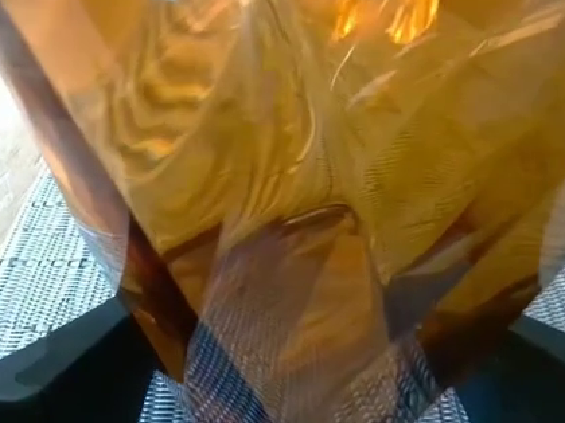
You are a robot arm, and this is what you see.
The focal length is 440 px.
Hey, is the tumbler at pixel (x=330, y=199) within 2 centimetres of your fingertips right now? No
